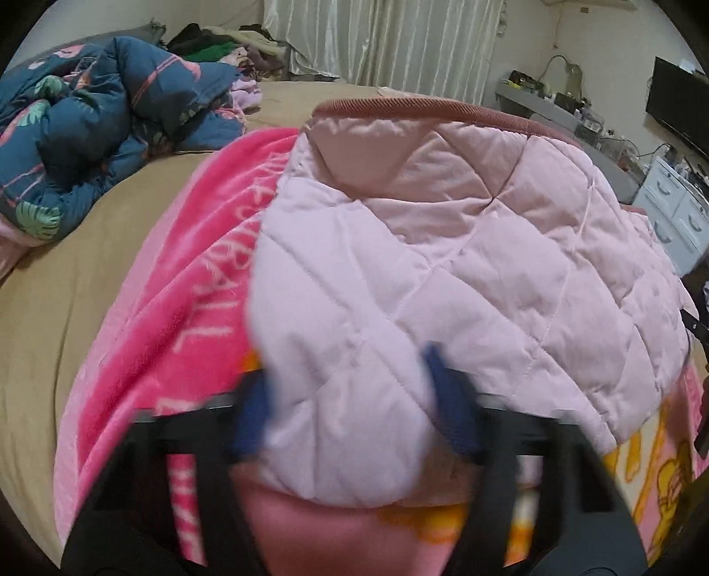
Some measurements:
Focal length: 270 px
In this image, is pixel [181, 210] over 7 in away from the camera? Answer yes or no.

yes

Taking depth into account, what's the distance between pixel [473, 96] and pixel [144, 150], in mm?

2734 mm

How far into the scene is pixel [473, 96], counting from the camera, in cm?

201.6 cm

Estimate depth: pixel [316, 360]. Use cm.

10.6 cm

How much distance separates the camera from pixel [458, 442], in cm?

6.8 cm

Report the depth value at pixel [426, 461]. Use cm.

8.6 cm

